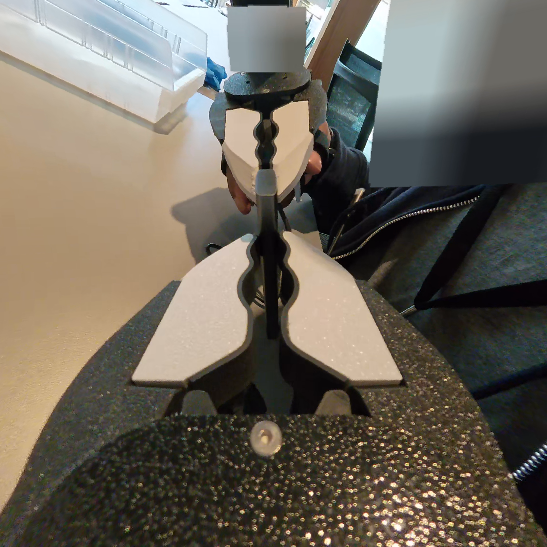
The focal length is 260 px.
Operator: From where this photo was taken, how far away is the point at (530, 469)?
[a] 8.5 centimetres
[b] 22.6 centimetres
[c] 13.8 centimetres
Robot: c
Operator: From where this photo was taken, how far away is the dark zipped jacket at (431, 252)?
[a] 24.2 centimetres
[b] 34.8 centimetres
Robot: a
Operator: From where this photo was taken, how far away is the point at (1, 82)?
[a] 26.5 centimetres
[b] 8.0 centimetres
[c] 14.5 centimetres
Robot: a
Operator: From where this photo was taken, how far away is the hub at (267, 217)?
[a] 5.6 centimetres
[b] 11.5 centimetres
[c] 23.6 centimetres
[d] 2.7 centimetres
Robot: b
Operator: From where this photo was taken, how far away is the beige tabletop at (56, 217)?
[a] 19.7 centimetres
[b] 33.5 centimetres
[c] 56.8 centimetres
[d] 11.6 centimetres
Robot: a
